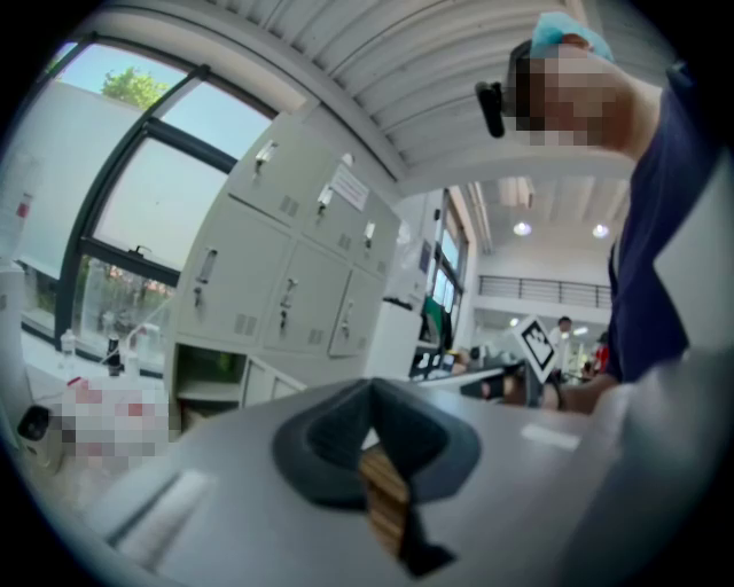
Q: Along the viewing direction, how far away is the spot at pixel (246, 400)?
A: About 49.0 cm
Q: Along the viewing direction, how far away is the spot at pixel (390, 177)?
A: About 166.8 cm
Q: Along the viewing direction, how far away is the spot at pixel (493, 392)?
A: About 13.6 cm
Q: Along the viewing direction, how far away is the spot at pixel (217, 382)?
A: About 53.1 cm
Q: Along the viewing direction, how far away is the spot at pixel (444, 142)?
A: About 126.7 cm
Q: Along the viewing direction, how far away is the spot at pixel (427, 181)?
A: About 153.8 cm
